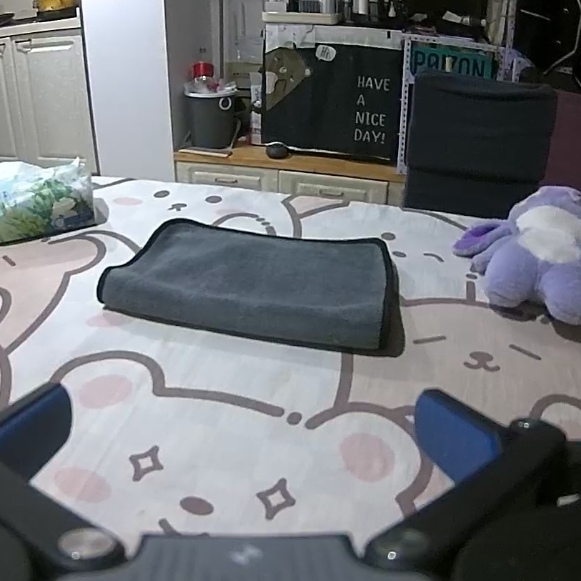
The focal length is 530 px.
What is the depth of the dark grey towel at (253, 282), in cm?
55.9
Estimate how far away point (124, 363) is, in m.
0.487
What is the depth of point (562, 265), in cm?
49.7
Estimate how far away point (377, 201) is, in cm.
229.5
